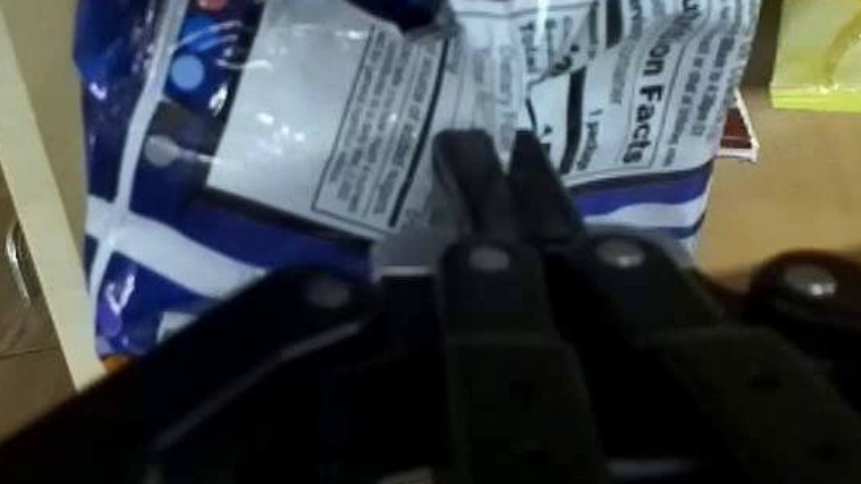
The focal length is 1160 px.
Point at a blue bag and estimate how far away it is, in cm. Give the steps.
Location: (307, 30)
Edges: (82, 76), (718, 138)
Size in pixels = √((718 - 82)² + (138 - 76)²) = 639 px
True size ≈ 9.6 cm
Depth = focal length · true size / size in pixels = 1160 · 9.6 / 639 = 17.4 cm
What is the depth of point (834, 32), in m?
0.319
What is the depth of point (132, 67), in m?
0.166
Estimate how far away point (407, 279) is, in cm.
13.4
